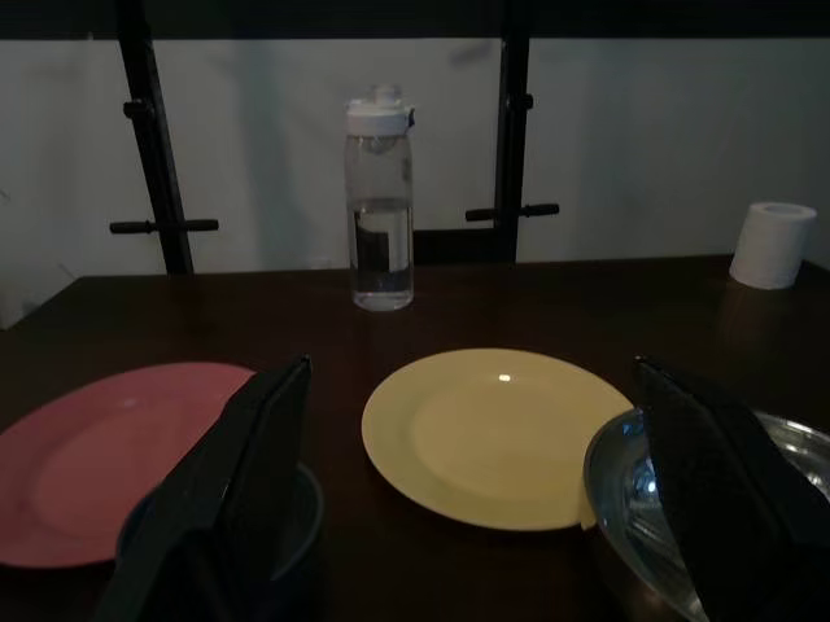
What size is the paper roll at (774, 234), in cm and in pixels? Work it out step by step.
Actual span: about 10.5 cm
Edge pixels: (758, 288), (784, 204)
Apparent span = sqrt((784 - 758)^2 + (288 - 204)^2) = 88 px
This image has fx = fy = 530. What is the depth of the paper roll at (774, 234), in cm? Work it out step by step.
Depth = focal length * actual span / apparent span = 530 * 10.5 / 88 = 63.2 cm
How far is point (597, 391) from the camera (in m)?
0.427
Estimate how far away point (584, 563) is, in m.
0.291
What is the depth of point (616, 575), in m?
0.226
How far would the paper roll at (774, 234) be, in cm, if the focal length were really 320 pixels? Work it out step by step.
Depth = focal length * actual span / apparent span = 320 * 10.5 / 88 = 38.2 cm
